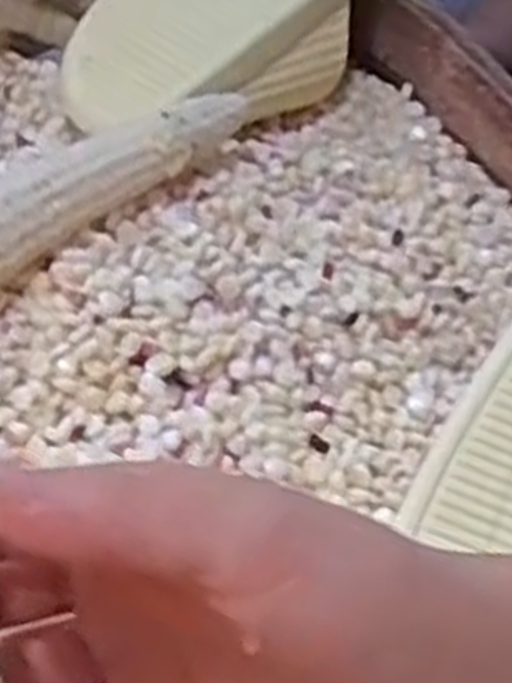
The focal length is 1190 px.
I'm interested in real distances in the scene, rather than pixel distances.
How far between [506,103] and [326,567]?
13.96 inches

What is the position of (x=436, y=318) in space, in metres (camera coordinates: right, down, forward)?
(0.075, -0.010, 0.494)

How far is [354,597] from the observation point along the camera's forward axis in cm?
22.4

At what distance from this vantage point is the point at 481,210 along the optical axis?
535 millimetres

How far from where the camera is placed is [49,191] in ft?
1.527

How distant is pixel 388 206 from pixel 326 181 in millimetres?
30

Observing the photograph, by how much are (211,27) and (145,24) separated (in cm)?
4.9

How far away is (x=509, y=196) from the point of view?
0.538 metres

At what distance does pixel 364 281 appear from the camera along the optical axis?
49.0 cm

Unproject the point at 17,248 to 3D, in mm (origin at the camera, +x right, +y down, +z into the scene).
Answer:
(-94, -37, 465)

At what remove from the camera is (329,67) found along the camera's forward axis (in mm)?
575

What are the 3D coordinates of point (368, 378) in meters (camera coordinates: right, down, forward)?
(0.044, 0.014, 0.469)

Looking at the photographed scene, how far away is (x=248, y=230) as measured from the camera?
500 mm

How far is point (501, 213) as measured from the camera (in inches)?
20.93

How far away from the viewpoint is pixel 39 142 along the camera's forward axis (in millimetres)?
566

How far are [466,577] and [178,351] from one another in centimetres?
23.2
